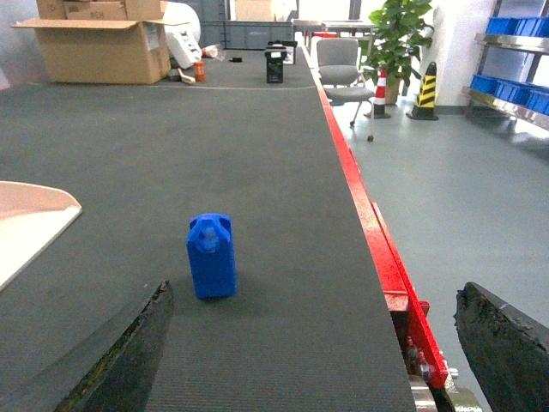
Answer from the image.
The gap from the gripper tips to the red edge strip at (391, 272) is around 14.9 in.
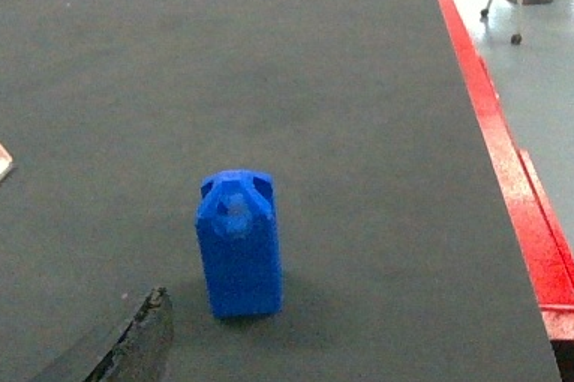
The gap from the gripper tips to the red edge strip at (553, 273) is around 14.9 in.
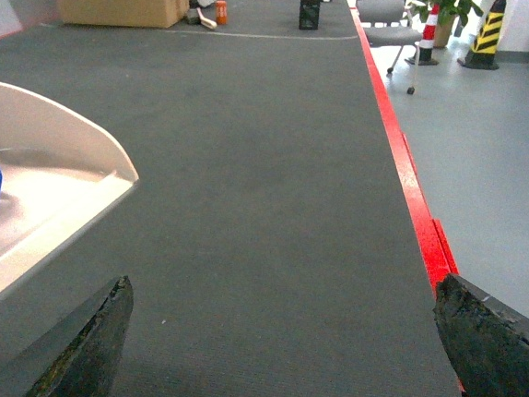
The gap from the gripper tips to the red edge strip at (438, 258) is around 17.1 in.
